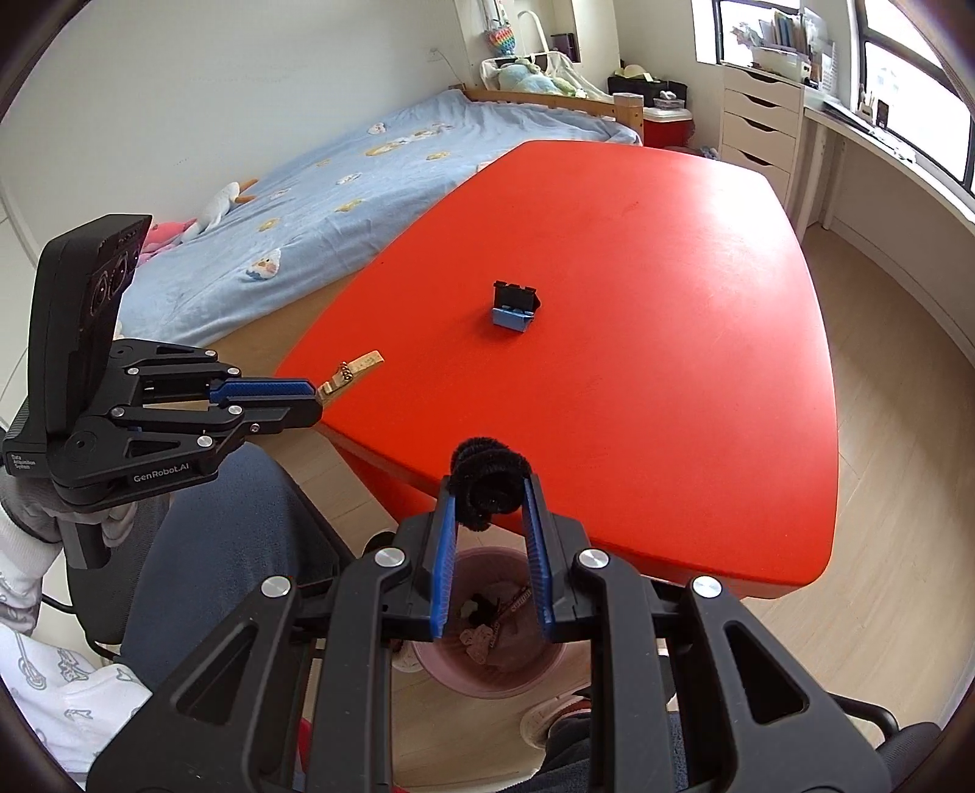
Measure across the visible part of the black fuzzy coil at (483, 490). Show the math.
Actual size ≈ 3.1 cm
Opposite edges: (472, 530), (498, 441)
Apparent size = √((498 - 472)² + (530 - 441)²) = 93 px
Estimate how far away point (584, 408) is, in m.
0.262
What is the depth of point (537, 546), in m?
0.086
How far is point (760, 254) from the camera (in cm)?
33.6
